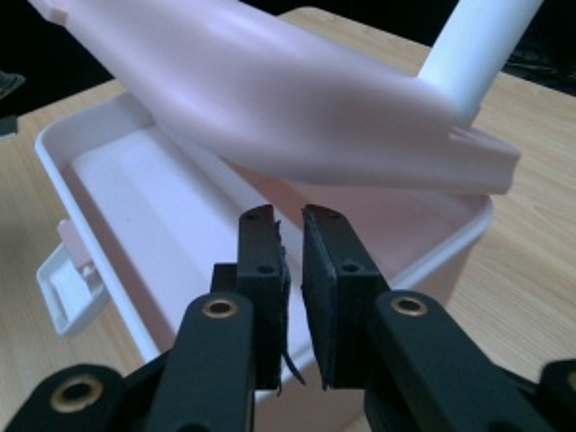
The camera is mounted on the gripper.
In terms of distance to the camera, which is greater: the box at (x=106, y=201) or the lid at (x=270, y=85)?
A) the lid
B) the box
B
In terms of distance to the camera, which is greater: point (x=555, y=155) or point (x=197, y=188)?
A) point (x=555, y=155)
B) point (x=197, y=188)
A
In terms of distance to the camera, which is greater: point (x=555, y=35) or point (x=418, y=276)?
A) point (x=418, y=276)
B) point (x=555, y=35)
B
